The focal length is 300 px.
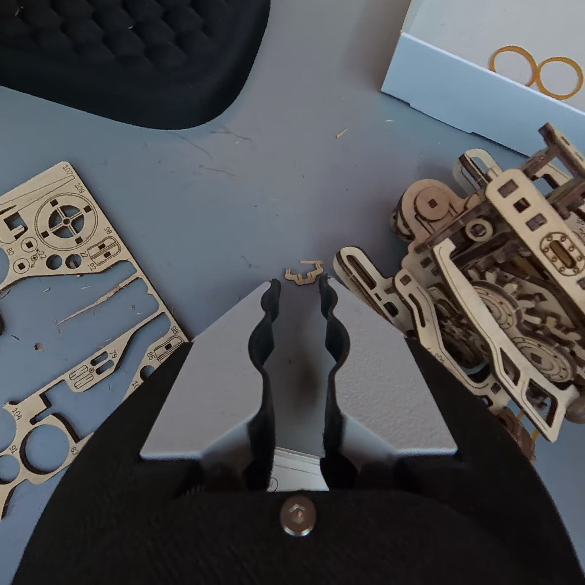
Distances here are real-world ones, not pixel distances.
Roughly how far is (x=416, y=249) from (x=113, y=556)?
127 millimetres

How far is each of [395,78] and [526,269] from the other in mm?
128

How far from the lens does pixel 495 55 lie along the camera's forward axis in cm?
17.8

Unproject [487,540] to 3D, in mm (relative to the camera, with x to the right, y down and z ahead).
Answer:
(31, 39, 44)

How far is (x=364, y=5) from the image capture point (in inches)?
7.28

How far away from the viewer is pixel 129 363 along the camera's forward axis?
0.491 ft

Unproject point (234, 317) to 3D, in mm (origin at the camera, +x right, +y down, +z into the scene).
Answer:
(-20, 9, 106)

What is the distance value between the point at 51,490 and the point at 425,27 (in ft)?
1.03

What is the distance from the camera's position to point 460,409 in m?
0.07

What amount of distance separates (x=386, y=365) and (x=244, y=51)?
0.18m

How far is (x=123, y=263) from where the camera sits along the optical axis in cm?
15.7

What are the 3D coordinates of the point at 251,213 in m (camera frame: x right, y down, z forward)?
(-0.021, -0.041, 0.163)

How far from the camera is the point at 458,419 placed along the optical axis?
0.220ft

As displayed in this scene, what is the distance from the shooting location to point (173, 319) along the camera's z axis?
0.15 meters

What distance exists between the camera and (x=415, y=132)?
171 mm

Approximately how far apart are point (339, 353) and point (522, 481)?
5.6 centimetres

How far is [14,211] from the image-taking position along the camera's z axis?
15.7 cm

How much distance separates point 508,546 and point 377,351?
0.05m
